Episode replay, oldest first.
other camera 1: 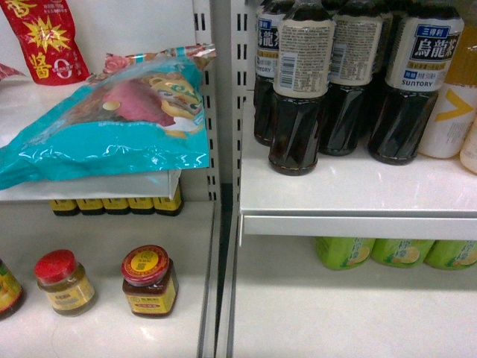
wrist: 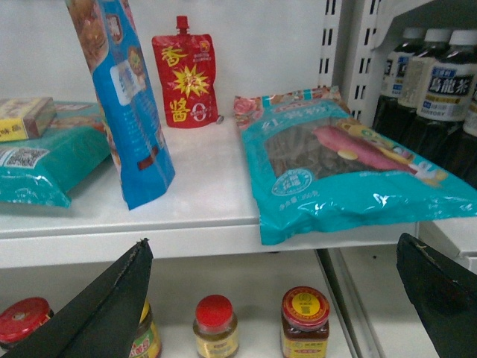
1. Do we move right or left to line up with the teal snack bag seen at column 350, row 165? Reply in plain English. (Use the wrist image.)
From what I can see, right.
